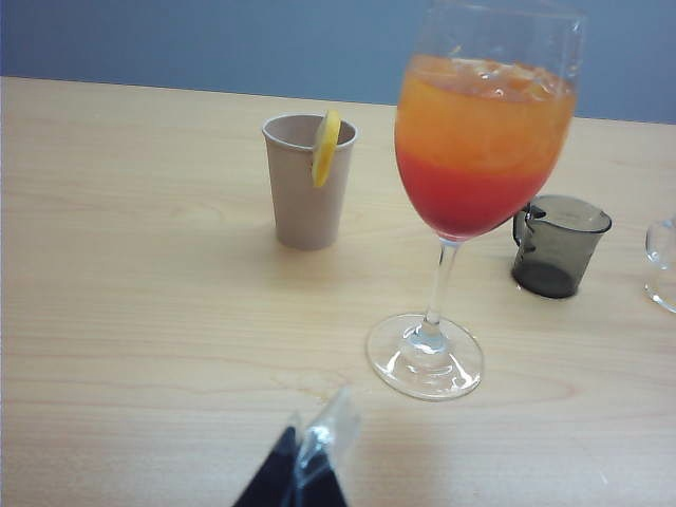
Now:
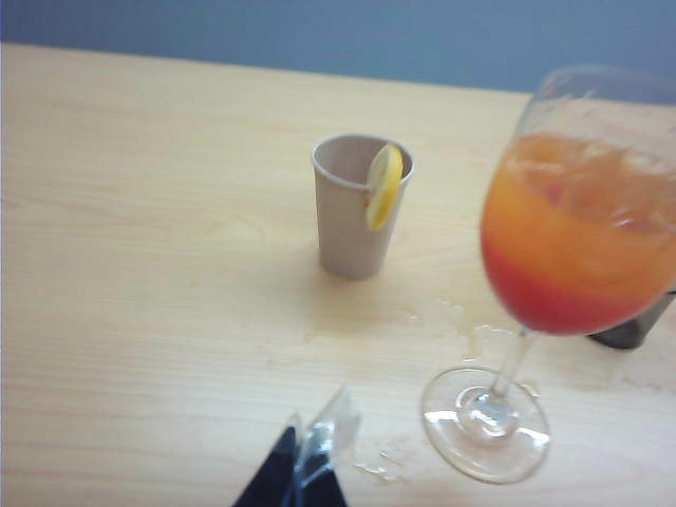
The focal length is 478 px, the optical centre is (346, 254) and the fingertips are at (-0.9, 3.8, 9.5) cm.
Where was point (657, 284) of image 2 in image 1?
[550, 154]
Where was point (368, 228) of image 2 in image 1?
[314, 185]
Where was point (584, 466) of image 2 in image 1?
[517, 386]
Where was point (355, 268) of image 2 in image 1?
[309, 235]
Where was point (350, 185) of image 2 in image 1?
[296, 147]
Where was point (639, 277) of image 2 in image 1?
[531, 149]
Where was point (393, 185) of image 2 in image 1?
[331, 138]
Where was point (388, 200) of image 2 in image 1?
[327, 152]
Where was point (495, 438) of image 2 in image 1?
[434, 364]
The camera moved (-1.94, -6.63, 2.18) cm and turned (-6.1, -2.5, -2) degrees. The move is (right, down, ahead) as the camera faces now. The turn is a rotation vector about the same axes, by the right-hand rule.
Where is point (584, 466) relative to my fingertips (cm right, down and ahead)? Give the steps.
Match in image 1: (517, 386)
Lens distortion: small
Corrected for the turn = (517, 386) rotated by (6.1, 2.5, 2) degrees = (533, 340)
Shift in y = 340 - 466 = -126 px
Pixels from centre = 340 - 254 = 86 px
Depth = (focal length * move down - pixels from centre * move ahead) / shift = (478 * (-6.63) - 86 * 2.18) / (-126) = (-3169.14 - 187.48) / (-126) = -3356.62 / (-126) = 26.6 cm
Right of the camera ~ 13.2 cm
Down from the camera ~ 11.7 cm
From the fingertips = (right, down, depth) - fingertips = (13.2, 11.7, 26.6) - (-0.9, 3.8, 9.5) = (14.1, 7.9, 17.1) cm
Would closing now pinch that exact spot? no
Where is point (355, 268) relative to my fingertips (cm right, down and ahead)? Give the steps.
Match in image 1: (309, 235)
Lens distortion: small
Corrected for the turn = (309, 235) rotated by (6.1, 2.5, 2) degrees = (331, 183)
Shift in y = 183 - 268 = -85 px
Pixels from centre = 183 - 254 = -71 px
Depth = (focal length * move down - pixels from centre * move ahead) / shift = (478 * (-6.63) - (-71) * 2.18) / (-85) = (-3169.14 - (-154.78)) / (-85) = -3014.36 / (-85) = 35.5 cm
Right of the camera = (x - centre x) * depth / focal length = (355 - 346) * 35.5 / 478 = 0.7 cm
Down from the camera = (y - centre y) * depth / focal length = (268 - 254) * 35.5 / 478 = 1.0 cm
From the fingertips = (right, down, depth) - fingertips = (0.7, 1.0, 35.5) - (-0.9, 3.8, 9.5) = (1.6, -2.8, 26.0) cm
Would closing now pinch that exact spot? no
